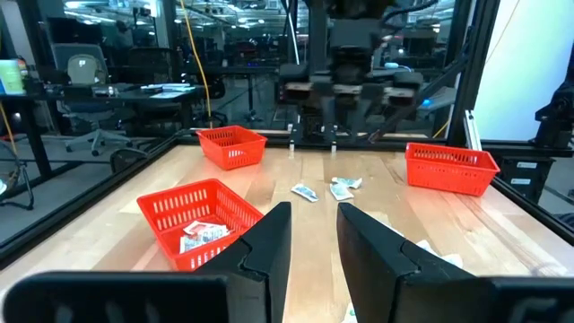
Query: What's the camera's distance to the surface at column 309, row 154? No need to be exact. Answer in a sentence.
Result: The estimated depth of the surface at column 309, row 154 from the camera is 0.72 m.
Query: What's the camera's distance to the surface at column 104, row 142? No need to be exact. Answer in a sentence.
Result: The estimated depth of the surface at column 104, row 142 from the camera is 3.29 m.
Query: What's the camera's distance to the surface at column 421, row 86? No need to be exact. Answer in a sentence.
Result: The estimated depth of the surface at column 421, row 86 from the camera is 0.39 m.
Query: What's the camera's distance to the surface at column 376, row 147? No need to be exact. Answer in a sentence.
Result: The estimated depth of the surface at column 376, row 147 from the camera is 0.74 m.
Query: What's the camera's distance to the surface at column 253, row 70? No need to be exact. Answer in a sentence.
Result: The estimated depth of the surface at column 253, row 70 from the camera is 3.24 m.
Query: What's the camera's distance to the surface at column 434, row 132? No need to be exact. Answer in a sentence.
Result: The estimated depth of the surface at column 434, row 132 from the camera is 1.04 m.
